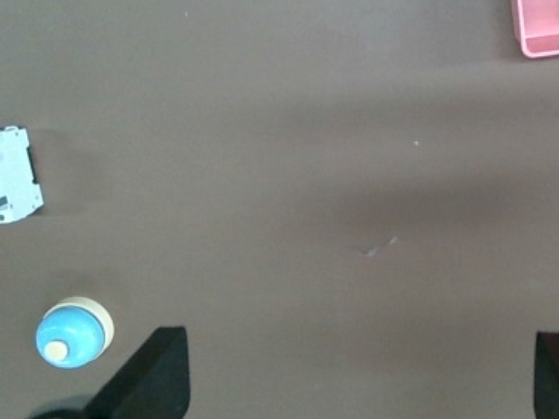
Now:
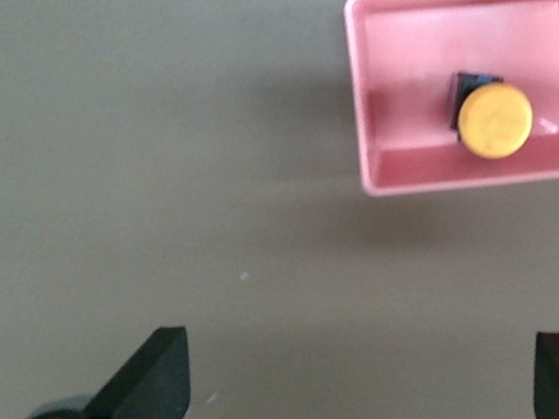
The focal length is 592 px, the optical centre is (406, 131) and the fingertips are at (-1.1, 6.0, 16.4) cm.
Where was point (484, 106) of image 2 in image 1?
out of view
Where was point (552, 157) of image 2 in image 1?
out of view
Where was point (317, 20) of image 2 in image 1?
out of view
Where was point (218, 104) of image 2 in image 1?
[397, 10]
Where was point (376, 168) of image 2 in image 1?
[529, 43]
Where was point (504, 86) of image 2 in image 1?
out of view
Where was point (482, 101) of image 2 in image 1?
out of view
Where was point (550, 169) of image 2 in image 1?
out of view
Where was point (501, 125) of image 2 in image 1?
out of view
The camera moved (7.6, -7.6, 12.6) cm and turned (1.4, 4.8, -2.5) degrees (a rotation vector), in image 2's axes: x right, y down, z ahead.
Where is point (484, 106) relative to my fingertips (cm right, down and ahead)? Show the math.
Match in image 1: out of view, so can't triangulate
Estimated depth ≈ 30.9 cm
Right of the camera = (x − centre x) × depth ÷ focal length = (484 − 406) × 30.9 ÷ 592 = 4.1 cm
Down from the camera = (y − centre y) × depth ÷ focal length = (106 − 131) × 30.9 ÷ 592 = -1.3 cm
Offset = (right, down, depth) − fingertips = (4.1, -1.3, 30.9) − (-1.1, 6.0, 16.4) = (5.2, -7.3, 14.5) cm
Between the fingers? no
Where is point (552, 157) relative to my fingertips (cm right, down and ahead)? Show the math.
Match in image 1: out of view, so can't triangulate
Estimated depth ≈ 35.6 cm
Right of the camera = (x − centre x) × depth ÷ focal length = (552 − 406) × 35.6 ÷ 592 = 8.8 cm
Down from the camera = (y − centre y) × depth ÷ focal length = (157 − 131) × 35.6 ÷ 592 = 1.6 cm
Offset = (right, down, depth) − fingertips = (8.8, 1.6, 35.6) − (-1.1, 6.0, 16.4) = (9.9, -4.4, 19.2) cm
Between the fingers? no
